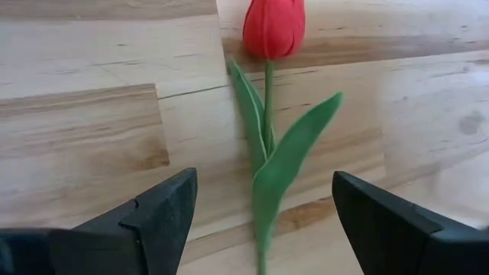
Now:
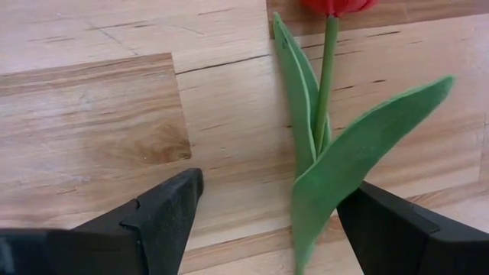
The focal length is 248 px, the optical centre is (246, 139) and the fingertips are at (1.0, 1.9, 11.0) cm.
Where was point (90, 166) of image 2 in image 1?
[83, 174]
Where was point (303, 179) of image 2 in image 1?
[261, 173]
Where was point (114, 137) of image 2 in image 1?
[105, 149]
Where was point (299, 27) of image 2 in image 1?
[248, 67]
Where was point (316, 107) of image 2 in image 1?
[264, 121]
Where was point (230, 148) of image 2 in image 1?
[200, 156]
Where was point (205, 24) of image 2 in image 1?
[179, 63]
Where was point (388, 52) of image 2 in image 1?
[309, 84]
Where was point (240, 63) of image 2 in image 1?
[206, 91]
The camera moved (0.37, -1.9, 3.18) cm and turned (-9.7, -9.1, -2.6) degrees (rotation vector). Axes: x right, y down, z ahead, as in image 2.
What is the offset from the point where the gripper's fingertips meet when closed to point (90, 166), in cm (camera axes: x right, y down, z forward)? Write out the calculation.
Match in image 1: (83, 174)
Lens distortion: small
With the camera's turn undone = (83, 174) rotated by (9.7, 9.1, 2.6) degrees = (135, 125)
Parallax in x = 135 - 90 = 45 px
Pixels from centre = 135 - 246 = -111 px
Depth = (focal length * move right - pixels from centre * move ahead) / parallax = (248 * 0.37 - (-111) * 3.18) / 45 = (91.76 - (-352.98)) / 45 = 444.74 / 45 = 9.9 cm
Right of the camera = (x - centre x) * depth / focal length = (90 - 246) * 9.9 / 248 = -6.2 cm
Down from the camera = (y - centre y) * depth / focal length = (166 - 139) * 9.9 / 248 = 1.1 cm
Offset = (right, down, depth) - fingertips = (-6.2, 1.1, 9.9) - (1.0, 1.9, 11.0) = (-7.2, -0.8, -1.1) cm
Between the fingers? no
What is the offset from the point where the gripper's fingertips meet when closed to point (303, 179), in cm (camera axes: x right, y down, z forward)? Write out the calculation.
Match in image 1: (261, 173)
Lens distortion: small
With the camera's turn undone = (261, 173) rotated by (9.7, 9.1, 2.6) degrees = (300, 133)
Parallax in y = 133 - 179 = -46 px
Pixels from centre = 133 - 139 = -6 px
Depth = (focal length * move down - pixels from centre * move ahead) / parallax = (248 * (-1.9) - (-6) * 3.18) / (-46) = (-471.2 - (-19.08)) / (-46) = -452.12 / (-46) = 9.8 cm
Right of the camera = (x - centre x) * depth / focal length = (303 - 246) * 9.8 / 248 = 2.3 cm
Down from the camera = (y - centre y) * depth / focal length = (179 - 139) * 9.8 / 248 = 1.6 cm
Offset = (right, down, depth) - fingertips = (2.3, 1.6, 9.8) - (1.0, 1.9, 11.0) = (1.3, -0.3, -1.2) cm
Between the fingers? yes
